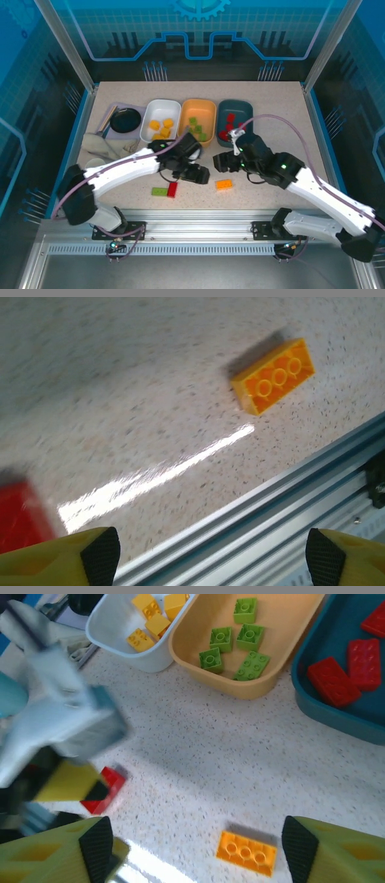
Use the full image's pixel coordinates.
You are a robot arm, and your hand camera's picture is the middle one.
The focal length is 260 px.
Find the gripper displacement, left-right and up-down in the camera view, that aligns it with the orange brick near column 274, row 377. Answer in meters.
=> Right: 0.046 metres, then up: 0.032 metres
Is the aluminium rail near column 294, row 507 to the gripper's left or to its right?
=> Right
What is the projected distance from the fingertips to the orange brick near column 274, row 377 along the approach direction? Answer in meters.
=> 0.132 metres
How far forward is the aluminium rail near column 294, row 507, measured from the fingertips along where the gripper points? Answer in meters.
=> 0.149 metres
